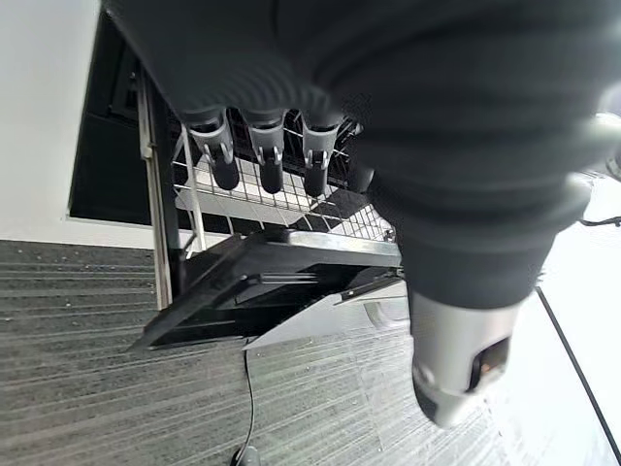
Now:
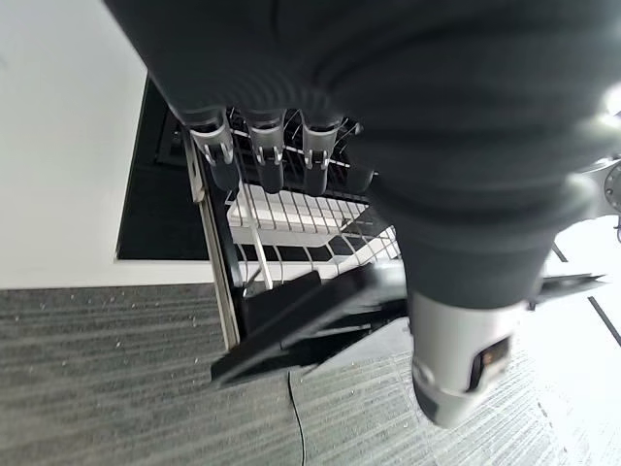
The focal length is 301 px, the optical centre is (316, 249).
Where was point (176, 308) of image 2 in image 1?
[133, 273]
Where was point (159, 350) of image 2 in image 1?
[112, 314]
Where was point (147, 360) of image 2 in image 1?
[98, 323]
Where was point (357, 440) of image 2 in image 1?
[307, 413]
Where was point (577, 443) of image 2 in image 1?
[512, 428]
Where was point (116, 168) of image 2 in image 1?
[68, 118]
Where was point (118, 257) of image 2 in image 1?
[71, 215]
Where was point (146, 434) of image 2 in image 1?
[92, 396]
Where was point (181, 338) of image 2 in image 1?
[137, 304]
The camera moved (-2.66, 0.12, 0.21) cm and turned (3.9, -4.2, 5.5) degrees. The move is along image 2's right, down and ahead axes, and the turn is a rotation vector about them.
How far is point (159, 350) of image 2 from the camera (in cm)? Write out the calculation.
Match in image 1: (112, 314)
Lens distortion: small
Corrected for the turn = (112, 314) rotated by (-3.9, 4.2, -5.5) degrees = (147, 350)
Parallax in x = 147 - 159 = -12 px
Pixels from centre = 147 - 316 = -169 px
Depth = (focal length * move right - pixels from centre * move ahead) / parallax = (301 * (-2.66) - (-169) * 0.21) / (-12) = (-800.66 - (-35.49)) / (-12) = -765.17 / (-12) = 63.8 cm
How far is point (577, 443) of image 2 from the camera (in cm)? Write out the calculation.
Match in image 1: (512, 428)
Lens distortion: small
Corrected for the turn = (512, 428) rotated by (-3.9, 4.2, -5.5) degrees = (574, 445)
Parallax in x = 574 - 577 = -3 px, too small to triangulate
Estimated depth ≈ 123.8 cm
